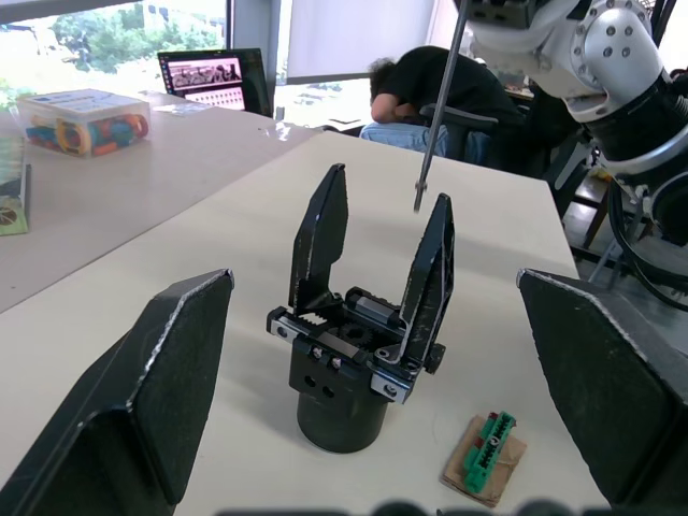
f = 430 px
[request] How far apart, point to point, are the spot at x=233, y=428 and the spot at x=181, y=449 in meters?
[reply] 0.154 meters
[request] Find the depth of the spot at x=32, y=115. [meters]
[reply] 0.477 meters
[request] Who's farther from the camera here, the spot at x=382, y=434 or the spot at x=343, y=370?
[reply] the spot at x=382, y=434
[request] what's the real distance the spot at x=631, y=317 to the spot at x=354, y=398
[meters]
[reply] 0.135 meters
